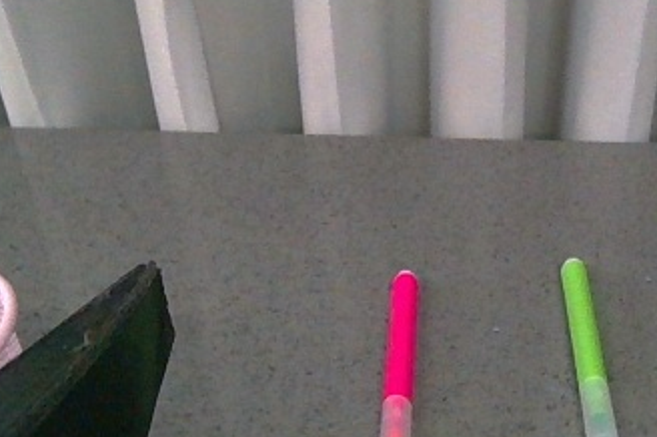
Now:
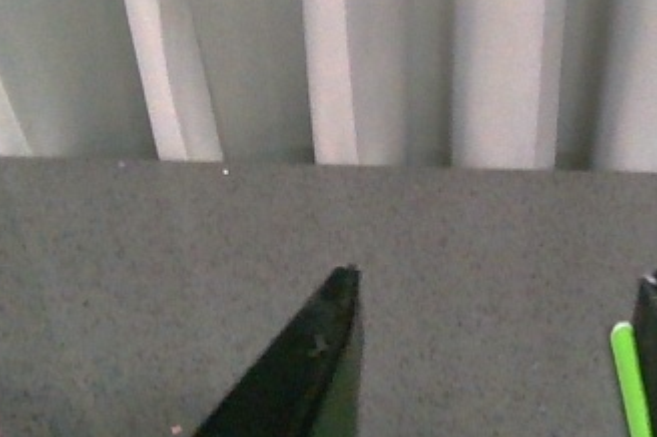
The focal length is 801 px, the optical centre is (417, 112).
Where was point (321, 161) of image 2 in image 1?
[308, 130]
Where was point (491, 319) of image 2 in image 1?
[455, 259]
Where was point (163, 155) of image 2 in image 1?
[164, 126]
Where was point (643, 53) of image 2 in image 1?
[600, 29]
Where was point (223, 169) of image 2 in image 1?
[218, 138]
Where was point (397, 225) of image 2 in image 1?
[375, 184]
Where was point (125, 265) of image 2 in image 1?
[127, 215]
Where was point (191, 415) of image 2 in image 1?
[182, 332]
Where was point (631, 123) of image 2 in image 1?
[592, 96]
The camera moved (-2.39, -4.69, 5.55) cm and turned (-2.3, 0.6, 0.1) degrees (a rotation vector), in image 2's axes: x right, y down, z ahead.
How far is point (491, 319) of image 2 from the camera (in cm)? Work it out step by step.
Match in image 1: (455, 259)
Lens distortion: small
Corrected for the turn = (455, 259) rotated by (2.3, -0.6, -0.1) degrees = (447, 226)
Parallax in y = 226 − 319 = -93 px
Pixels from centre = 226 − 112 = 114 px
Depth = (focal length × move down − pixels from centre × move ahead) / parallax = (801 × (-4.69) − 114 × 5.55) / (-93) = (-3756.69 − 632.7) / (-93) = -4389.39 / (-93) = 47.2 cm
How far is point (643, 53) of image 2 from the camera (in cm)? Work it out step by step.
Match in image 1: (600, 29)
Lens distortion: small
Corrected for the turn = (600, 29) rotated by (2.3, -0.6, -0.1) degrees = (592, -4)
Parallax in y = -4 − 53 = -57 px
Pixels from centre = -4 − 112 = -116 px
Depth = (focal length × move down − pixels from centre × move ahead) / parallax = (801 × (-4.69) − (-116) × 5.55) / (-57) = (-3756.69 − (-643.8)) / (-57) = -3112.89 / (-57) = 54.6 cm
